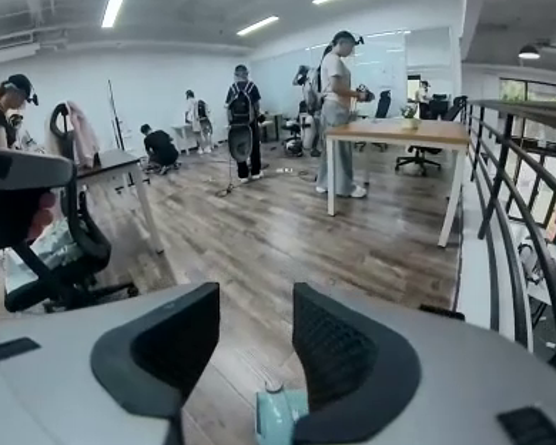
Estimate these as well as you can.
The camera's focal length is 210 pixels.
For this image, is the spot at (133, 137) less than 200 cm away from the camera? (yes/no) No.
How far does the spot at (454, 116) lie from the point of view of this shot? Around 200.9 cm.
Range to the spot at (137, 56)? Around 340.9 cm.
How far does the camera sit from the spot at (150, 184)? Around 312.5 cm.
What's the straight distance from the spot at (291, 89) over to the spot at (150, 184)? Around 413.7 cm.
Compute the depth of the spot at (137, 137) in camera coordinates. Around 410.6 cm.
